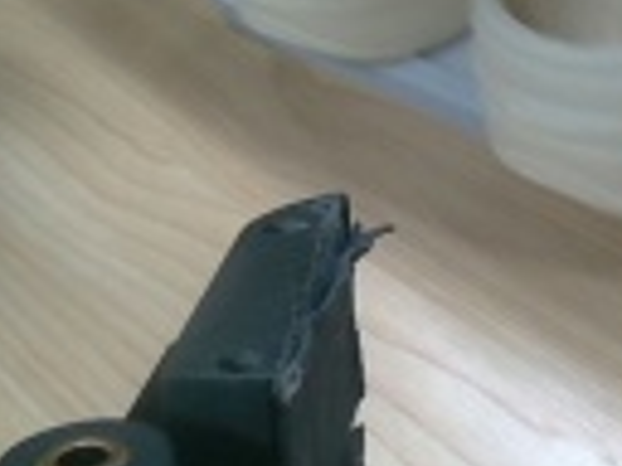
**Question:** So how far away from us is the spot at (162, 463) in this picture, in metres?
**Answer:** 0.072 metres.

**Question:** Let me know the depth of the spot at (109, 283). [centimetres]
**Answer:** 31.3 centimetres.

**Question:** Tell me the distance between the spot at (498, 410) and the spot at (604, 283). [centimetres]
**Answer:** 4.1 centimetres.

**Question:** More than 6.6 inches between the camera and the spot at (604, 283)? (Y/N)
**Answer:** Y.

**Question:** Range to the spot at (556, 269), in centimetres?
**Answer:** 25.8 centimetres.

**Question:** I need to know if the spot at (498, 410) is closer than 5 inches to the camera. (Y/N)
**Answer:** N.

